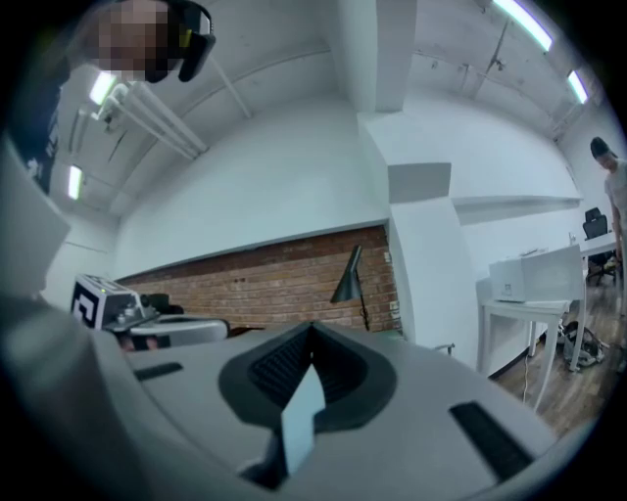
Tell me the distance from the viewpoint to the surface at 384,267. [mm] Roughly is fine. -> 848
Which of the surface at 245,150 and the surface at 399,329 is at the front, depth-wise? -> surface at 399,329
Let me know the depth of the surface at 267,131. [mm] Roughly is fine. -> 1094
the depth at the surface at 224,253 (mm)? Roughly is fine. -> 1083
